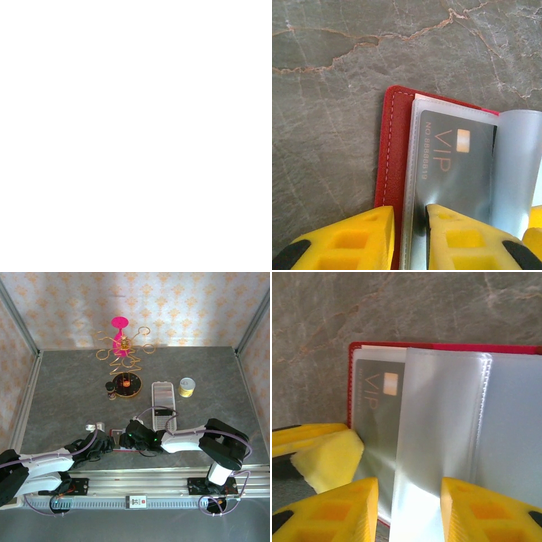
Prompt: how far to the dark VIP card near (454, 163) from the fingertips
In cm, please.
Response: 3.2 centimetres

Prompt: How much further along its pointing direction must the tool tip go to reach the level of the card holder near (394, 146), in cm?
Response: 1.4 centimetres

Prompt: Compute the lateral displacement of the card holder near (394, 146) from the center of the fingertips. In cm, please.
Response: 0.7 centimetres to the left

